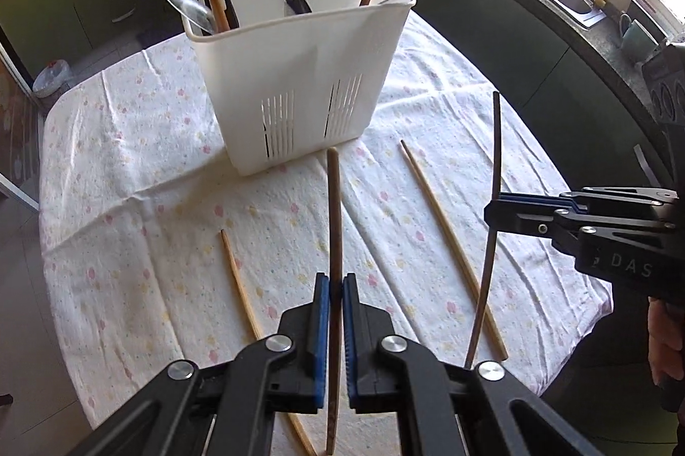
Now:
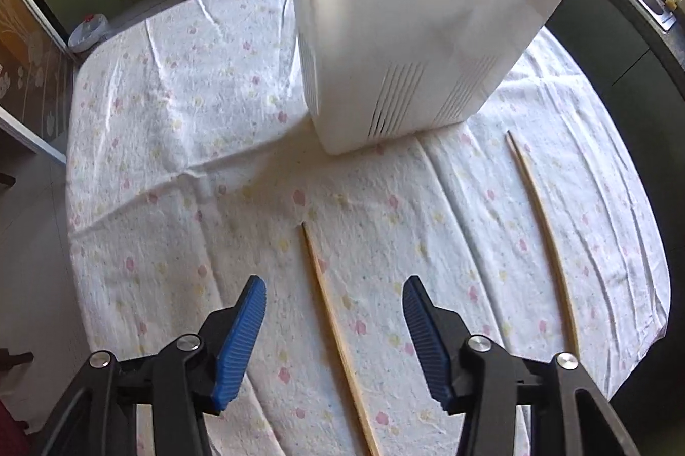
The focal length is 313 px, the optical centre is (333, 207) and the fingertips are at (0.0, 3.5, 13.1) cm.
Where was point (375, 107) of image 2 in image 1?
[265, 135]
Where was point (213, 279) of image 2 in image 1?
[155, 279]
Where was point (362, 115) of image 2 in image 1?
[255, 143]
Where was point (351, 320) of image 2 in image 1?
[264, 306]
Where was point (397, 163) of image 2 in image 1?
[297, 177]
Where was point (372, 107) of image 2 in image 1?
[261, 135]
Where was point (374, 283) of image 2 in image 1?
[281, 275]
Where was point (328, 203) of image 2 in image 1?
[241, 214]
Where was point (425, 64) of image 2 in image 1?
[292, 95]
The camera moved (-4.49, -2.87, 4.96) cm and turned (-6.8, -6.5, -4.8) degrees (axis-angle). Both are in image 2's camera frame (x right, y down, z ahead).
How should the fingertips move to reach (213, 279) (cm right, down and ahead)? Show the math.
In image 1: (155, 279)
Lens distortion: too large to triangulate
Depth by eye: about 20.3 cm
Right of the camera: about -8.4 cm
Down from the camera: about 5.0 cm
Offset = (right, down, depth) - fingertips = (-8.4, 5.0, 20.3) - (0.0, 3.5, 13.1) = (-8.4, 1.5, 7.2) cm
Between the fingers? no
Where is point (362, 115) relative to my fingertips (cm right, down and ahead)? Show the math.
In image 1: (255, 143)
Lens distortion: small
With the camera's turn undone = (255, 143) rotated by (6.8, 6.5, 4.8) degrees = (297, 100)
Disparity in x = 297 - 362 = -65 px
Pixels from centre = 297 - 333 = -36 px
Depth = (focal length * move right - pixels from centre * move ahead) / disparity = (313 * (-4.49) - (-36) * 4.96) / (-65) = (-1405.37 - (-178.56)) / (-65) = -1226.81 / (-65) = 18.9 cm
Right of the camera: about 1.8 cm
Down from the camera: about -5.7 cm
Offset = (right, down, depth) - fingertips = (1.8, -5.7, 18.9) - (0.0, 3.5, 13.1) = (1.8, -9.2, 5.8) cm
Between the fingers? no
